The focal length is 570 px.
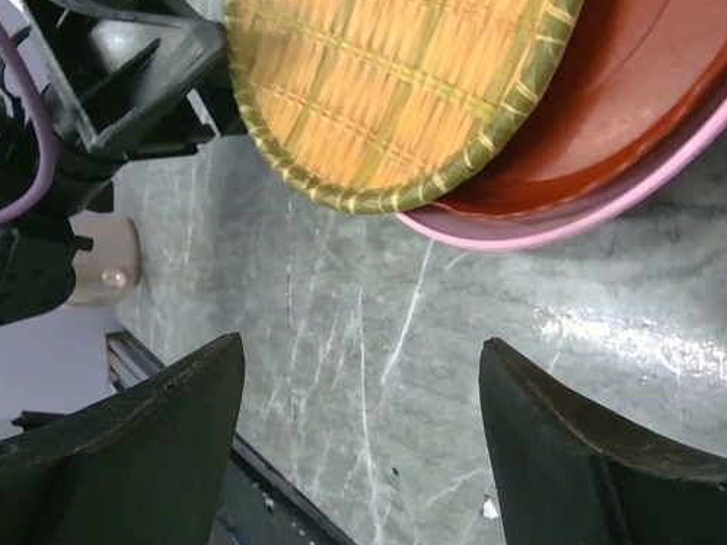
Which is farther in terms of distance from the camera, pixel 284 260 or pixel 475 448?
pixel 284 260

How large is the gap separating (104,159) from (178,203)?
0.631ft

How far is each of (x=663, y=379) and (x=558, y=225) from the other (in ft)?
0.191

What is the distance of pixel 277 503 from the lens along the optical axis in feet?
1.322

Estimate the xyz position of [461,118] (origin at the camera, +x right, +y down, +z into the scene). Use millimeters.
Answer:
(34, -53, 198)

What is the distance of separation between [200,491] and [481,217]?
12.2 cm

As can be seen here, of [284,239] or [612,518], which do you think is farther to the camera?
[284,239]

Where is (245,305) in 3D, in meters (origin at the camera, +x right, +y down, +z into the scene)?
(-0.086, 0.024, 0.422)

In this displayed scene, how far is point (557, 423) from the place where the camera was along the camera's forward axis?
3.41 inches

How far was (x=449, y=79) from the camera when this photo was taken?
0.202 m

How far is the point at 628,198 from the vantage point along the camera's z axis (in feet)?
0.467

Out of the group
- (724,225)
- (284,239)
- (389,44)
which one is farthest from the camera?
(284,239)

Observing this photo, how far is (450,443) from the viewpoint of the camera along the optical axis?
0.251 m

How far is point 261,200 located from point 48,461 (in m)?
0.323

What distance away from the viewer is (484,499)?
0.777ft

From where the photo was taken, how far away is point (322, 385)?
0.339 m

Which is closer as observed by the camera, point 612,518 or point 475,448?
point 612,518

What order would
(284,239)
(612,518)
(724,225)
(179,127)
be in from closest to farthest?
1. (612,518)
2. (724,225)
3. (179,127)
4. (284,239)

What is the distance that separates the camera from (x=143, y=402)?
0.097 metres

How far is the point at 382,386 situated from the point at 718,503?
250 mm

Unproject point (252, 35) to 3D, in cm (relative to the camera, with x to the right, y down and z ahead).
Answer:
(-5.2, -11.0, 26.8)

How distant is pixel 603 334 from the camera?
0.607ft
